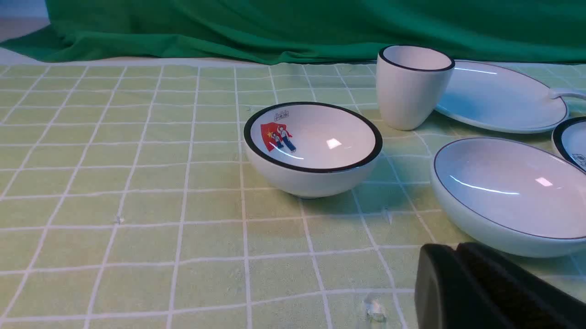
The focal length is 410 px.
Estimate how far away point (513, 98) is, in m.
0.519
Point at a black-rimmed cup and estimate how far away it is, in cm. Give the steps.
Location: (414, 87)
Edge pixels: (409, 130), (417, 46)
Size in pixels = sqrt((417 - 409)^2 + (130 - 46)^2) = 84 px
Real size ≈ 9.0 cm
Distance from the camera = focal length * real size / size in pixels = 410 * 9.0 / 84 = 43.9 cm
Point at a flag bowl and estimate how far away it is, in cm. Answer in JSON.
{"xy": [313, 146], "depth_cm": 37.9}
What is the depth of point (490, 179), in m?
0.372
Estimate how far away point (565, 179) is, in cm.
33.4
